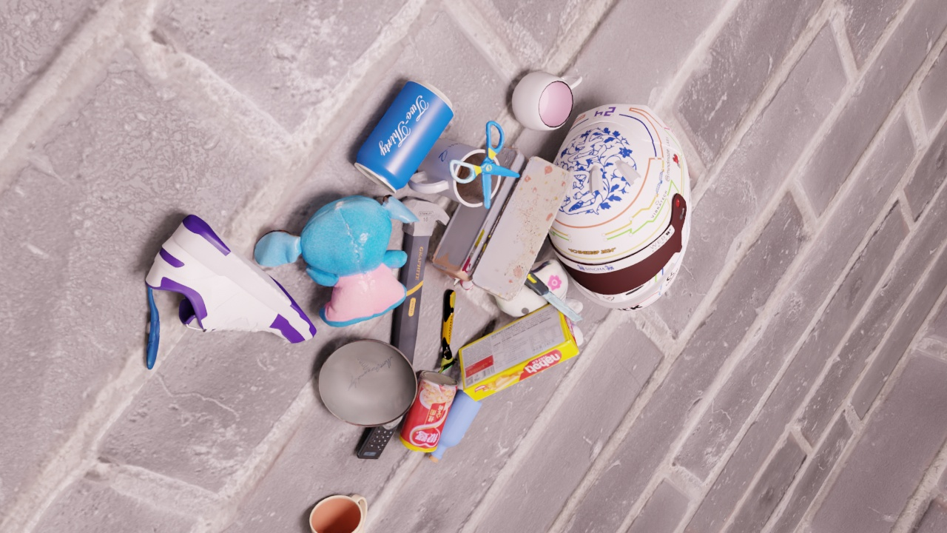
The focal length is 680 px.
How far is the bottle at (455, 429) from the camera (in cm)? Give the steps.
Edges: (462, 390), (433, 461)
True span ≈ 13.5 cm
Apparent span = √((462 − 433)² + (461 − 390)²) = 77 px
Depth = focal length × true span / apparent span = 680 × 13.5 / 77 = 119.2 cm
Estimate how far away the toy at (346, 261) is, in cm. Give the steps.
Edges: (254, 257), (407, 257)
True span ≈ 21.0 cm
Apparent span = 407 − 254 = 153 px
Depth = focal length × true span / apparent span = 680 × 21.0 / 153 = 93.3 cm
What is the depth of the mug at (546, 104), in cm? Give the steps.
Edges: (510, 101), (573, 101)
True span ≈ 9.9 cm
Apparent span = 573 − 510 = 63 px
Depth = focal length × true span / apparent span = 680 × 9.9 / 63 = 106.9 cm
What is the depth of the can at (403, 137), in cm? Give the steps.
Edges: (437, 89), (372, 180)
True span ≈ 15.4 cm
Apparent span = √((437 − 372)² + (180 − 89)²) = 112 px
Depth = focal length × true span / apparent span = 680 × 15.4 / 112 = 93.5 cm
